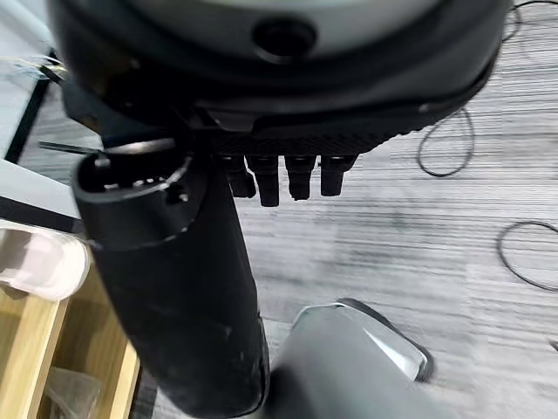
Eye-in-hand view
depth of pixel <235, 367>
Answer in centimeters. Roughly 8.2 cm.
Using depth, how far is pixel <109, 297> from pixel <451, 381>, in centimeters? Roughly 57.6 cm.
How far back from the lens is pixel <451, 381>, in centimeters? Roughly 45.2 cm.
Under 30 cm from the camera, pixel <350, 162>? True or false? True.
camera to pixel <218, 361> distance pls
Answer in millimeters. Roughly 79 mm.
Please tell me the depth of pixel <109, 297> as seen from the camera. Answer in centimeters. Roughly 6.4 cm.
